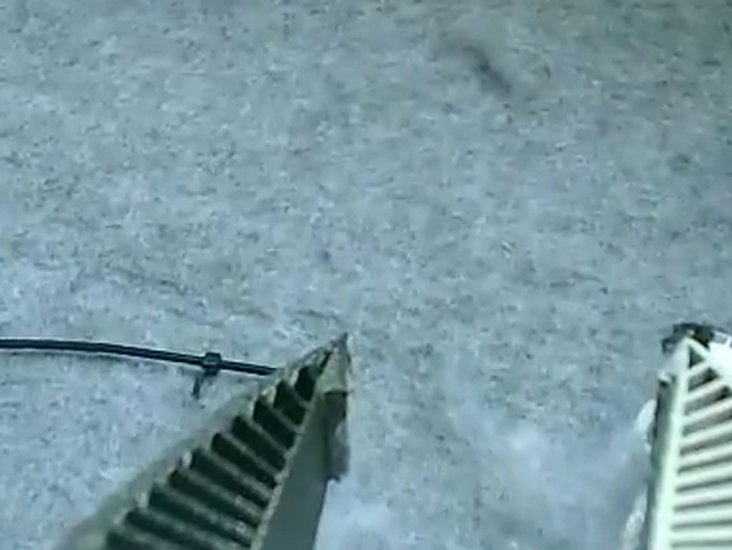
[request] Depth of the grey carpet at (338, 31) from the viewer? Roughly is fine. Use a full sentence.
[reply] The range from the camera to the grey carpet at (338, 31) is 0.29 meters.
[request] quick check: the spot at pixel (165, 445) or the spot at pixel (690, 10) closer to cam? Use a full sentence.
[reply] In this photo, of the spot at pixel (165, 445) and the spot at pixel (690, 10), the one closer to the camera is the spot at pixel (165, 445).
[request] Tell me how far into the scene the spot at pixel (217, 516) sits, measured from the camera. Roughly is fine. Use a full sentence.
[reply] The depth of the spot at pixel (217, 516) is 0.10 meters.
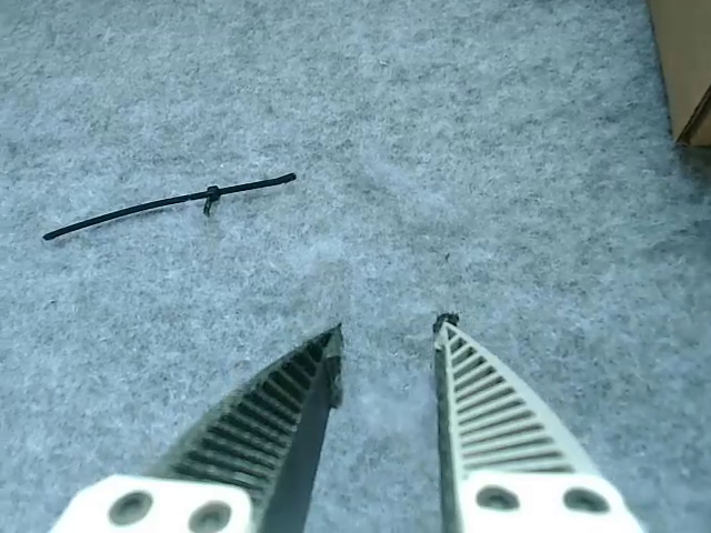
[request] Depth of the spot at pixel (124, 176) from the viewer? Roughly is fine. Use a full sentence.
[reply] The range from the camera to the spot at pixel (124, 176) is 0.22 meters.
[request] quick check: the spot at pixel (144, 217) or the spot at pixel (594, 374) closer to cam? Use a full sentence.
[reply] In this photo, of the spot at pixel (144, 217) and the spot at pixel (594, 374), the one closer to the camera is the spot at pixel (594, 374).
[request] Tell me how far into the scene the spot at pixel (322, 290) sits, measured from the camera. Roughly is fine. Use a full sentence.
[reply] The depth of the spot at pixel (322, 290) is 0.18 meters.
